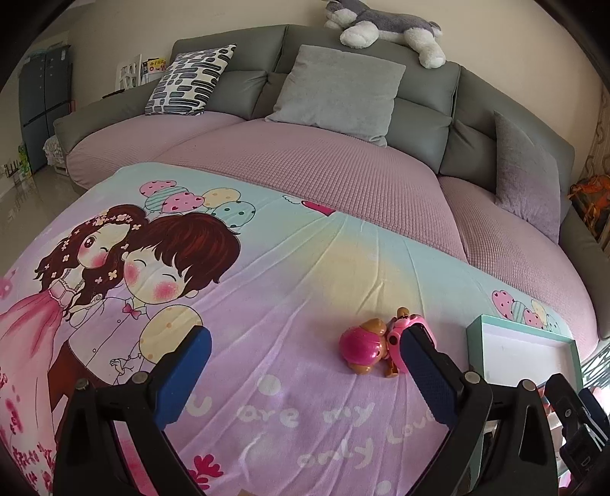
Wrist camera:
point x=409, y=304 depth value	24 cm
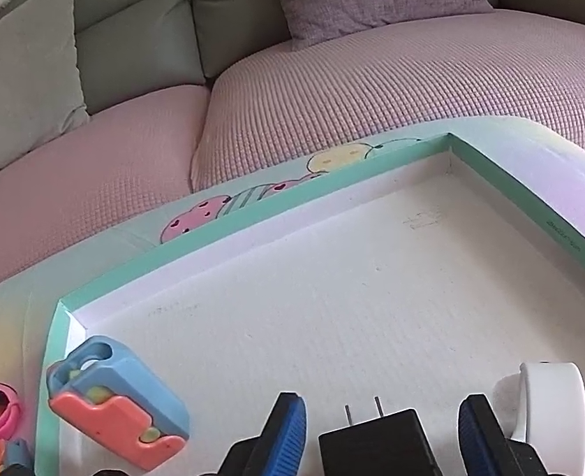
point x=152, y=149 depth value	55 cm
